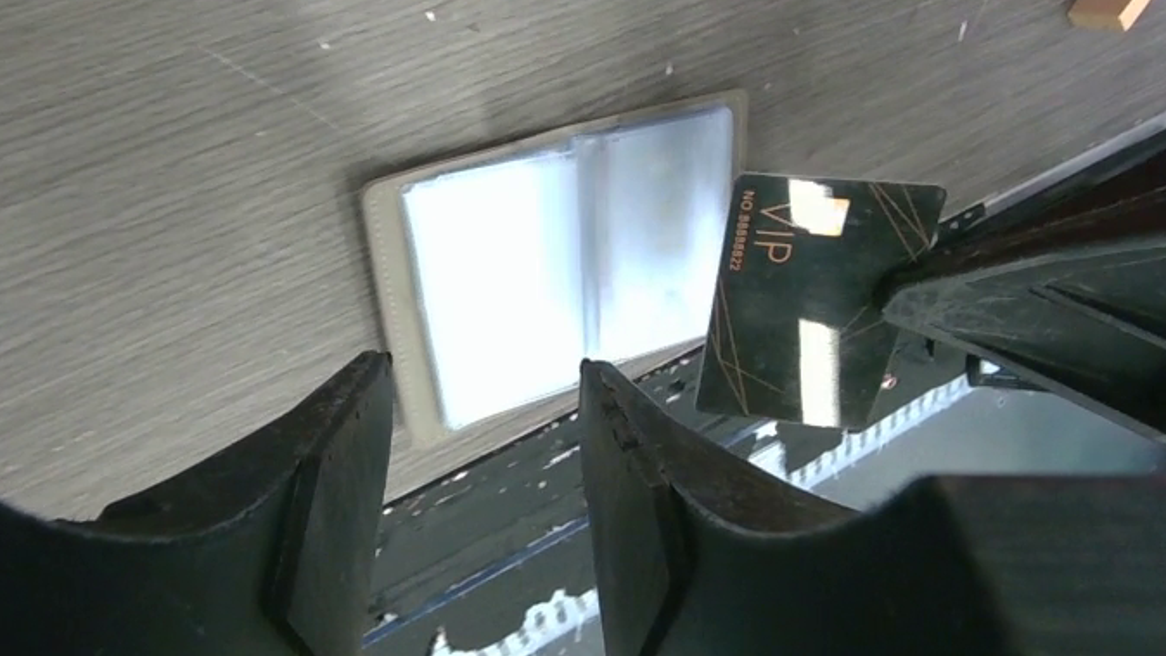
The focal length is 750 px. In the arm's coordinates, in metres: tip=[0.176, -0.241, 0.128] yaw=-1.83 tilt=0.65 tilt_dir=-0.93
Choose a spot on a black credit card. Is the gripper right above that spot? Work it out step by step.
Black credit card: pixel (822, 232)
Where the gripper would land: (338, 215)
Error right in the image: about 0.108 m
Error up in the image: about 0.008 m (as if seen from straight overhead; perspective puts the point's pixel below the landing spot)
Image right, in the arm's axes = (cos(yaw), sin(yaw)) = (cos(-1.83), sin(-1.83)) = (-0.256, -0.967)
Image up, in the arm's axes = (-sin(yaw), cos(yaw)) = (0.967, -0.256)
Move = error right * image right + error up * image up = 0.108 * (-0.256, -0.967) + 0.008 * (0.967, -0.256) = (-0.020, -0.106) m
Target = tip + move = (0.176, -0.241) + (-0.020, -0.106) = (0.156, -0.347) m
Length of the move = sqrt((-0.020)^2 + (-0.106)^2) = 0.108 m
Lined up (within 0.02 m)? 0.108 >= 0.02, so no
